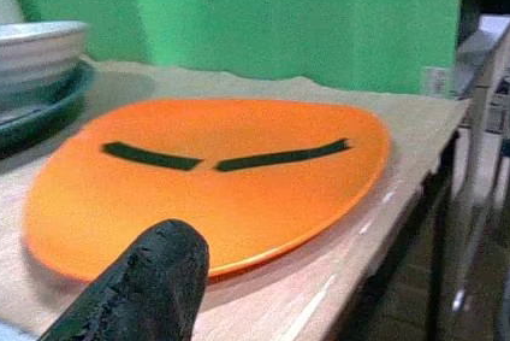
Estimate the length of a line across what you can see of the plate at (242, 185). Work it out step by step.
Physical size ≈ 20.4 cm
Endpoints: (29, 193), (375, 181)
Size in pixels = √((375 − 29)² + (193 − 181)²) = 346 px
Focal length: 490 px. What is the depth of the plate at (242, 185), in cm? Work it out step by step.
Depth = focal length × physical size / size in pixels = 490 × 20.4 / 346 = 28.9 cm
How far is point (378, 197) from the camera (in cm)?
28.0
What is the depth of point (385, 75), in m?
0.420
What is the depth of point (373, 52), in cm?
41.6
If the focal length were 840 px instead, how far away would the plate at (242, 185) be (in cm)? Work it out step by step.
Depth = focal length × physical size / size in pixels = 840 × 20.4 / 346 = 49.5 cm
